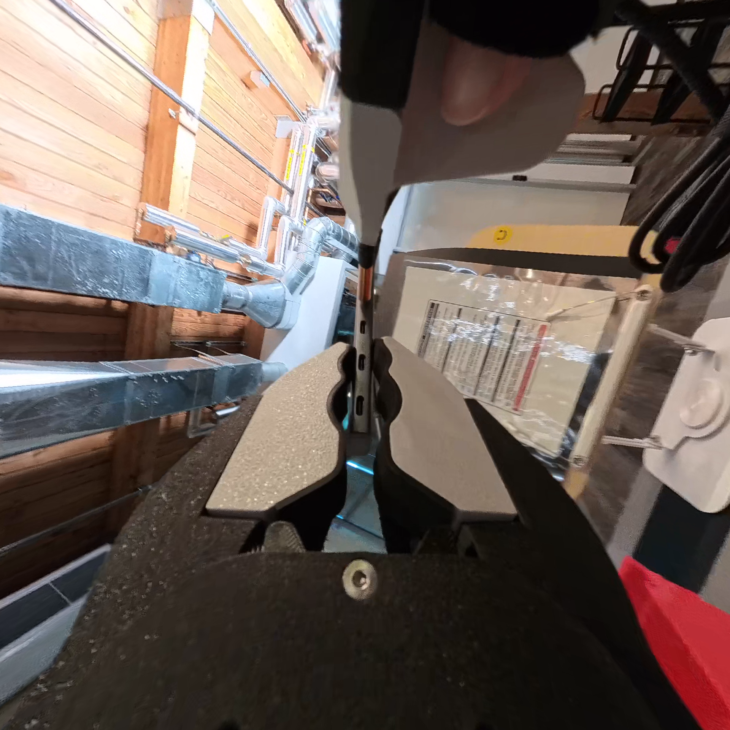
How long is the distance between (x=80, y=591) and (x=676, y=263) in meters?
2.780

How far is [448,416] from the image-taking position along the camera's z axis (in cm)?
8.8

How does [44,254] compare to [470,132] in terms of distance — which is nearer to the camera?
[470,132]

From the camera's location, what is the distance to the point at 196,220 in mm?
2583

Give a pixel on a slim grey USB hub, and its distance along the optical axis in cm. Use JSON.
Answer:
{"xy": [362, 379], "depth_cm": 12.6}

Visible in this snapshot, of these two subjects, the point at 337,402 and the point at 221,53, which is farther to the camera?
the point at 221,53

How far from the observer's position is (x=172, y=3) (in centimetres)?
193.0

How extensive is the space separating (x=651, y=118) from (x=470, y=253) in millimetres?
2486

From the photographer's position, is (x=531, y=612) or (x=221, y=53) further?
(x=221, y=53)

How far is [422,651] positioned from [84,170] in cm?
276.9

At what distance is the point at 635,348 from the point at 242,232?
3.396 m

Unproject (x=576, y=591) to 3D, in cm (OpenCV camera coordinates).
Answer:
(3.6, 3.8, 5.2)

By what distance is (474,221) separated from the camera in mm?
3785

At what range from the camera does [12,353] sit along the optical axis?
1.782 meters

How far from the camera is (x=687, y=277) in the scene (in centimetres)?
10.9

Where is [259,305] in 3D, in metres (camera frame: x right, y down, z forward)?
(-0.920, -0.515, 2.669)

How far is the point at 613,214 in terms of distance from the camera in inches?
129.19

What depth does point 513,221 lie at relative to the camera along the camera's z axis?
3.637 meters
